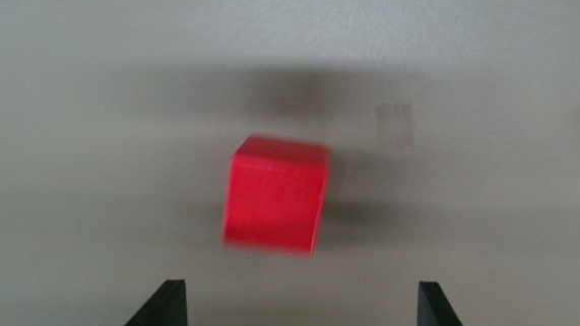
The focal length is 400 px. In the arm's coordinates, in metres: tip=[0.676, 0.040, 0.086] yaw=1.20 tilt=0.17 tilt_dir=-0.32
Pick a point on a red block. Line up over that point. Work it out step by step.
Red block: pixel (276, 177)
Going straight down, the gripper lands at: (307, 239)
Offset right in the picture: about -0.015 m
Offset up in the picture: about 0.035 m
Picture right, in the arm's axes = (cos(yaw), sin(yaw)) = (cos(1.20), sin(1.20)) = (0.362, 0.932)
Picture up, in the arm's axes = (-sin(yaw), cos(yaw)) = (-0.932, 0.362)
Move = offset right * picture right + offset up * picture up = -0.015 * (0.362, 0.932) + 0.035 * (-0.932, 0.362) = (-0.038, -0.001) m
New position = tip + move = (0.676, 0.040) + (-0.038, -0.001) = (0.638, 0.039) m
Distance to move = sqrt((-0.038)^2 + (-0.001)^2) = 0.038 m
Lined up before the move (within 0.02 m)? 0.038 >= 0.02, so no
